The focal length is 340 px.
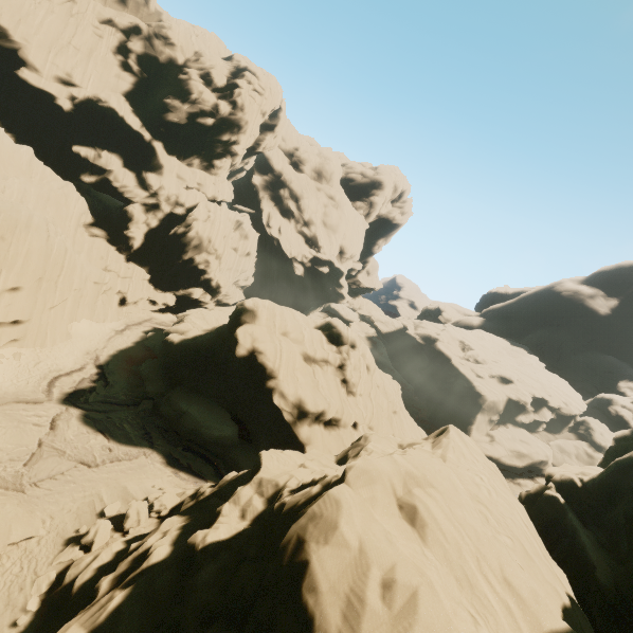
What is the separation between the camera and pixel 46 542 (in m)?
15.0

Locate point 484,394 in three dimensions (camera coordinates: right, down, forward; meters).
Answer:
(23.68, 10.91, 48.74)

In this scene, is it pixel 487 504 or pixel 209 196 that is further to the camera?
pixel 209 196

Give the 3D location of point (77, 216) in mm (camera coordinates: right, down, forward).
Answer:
(-26997, -11367, 37438)

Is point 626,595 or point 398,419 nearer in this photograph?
point 626,595

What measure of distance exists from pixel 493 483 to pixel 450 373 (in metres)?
42.7

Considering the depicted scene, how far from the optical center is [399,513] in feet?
31.4

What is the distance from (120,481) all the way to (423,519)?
18.0m

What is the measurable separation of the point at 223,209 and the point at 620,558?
164ft

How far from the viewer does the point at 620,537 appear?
670 inches

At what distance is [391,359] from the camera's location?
227ft

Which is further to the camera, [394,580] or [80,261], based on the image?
[80,261]

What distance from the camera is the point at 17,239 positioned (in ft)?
81.3

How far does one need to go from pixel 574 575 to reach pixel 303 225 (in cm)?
6077

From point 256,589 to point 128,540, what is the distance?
9.47 meters

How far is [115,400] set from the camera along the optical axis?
26029mm

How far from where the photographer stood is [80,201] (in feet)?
126

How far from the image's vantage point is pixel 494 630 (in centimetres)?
769

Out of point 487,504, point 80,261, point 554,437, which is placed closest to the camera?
point 487,504

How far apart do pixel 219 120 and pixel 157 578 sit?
164ft

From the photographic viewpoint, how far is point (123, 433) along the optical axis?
2320cm

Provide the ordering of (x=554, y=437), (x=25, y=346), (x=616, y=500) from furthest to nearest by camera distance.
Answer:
(x=554, y=437)
(x=25, y=346)
(x=616, y=500)

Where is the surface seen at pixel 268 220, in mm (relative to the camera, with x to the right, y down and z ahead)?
(-9226, -18261, 63515)
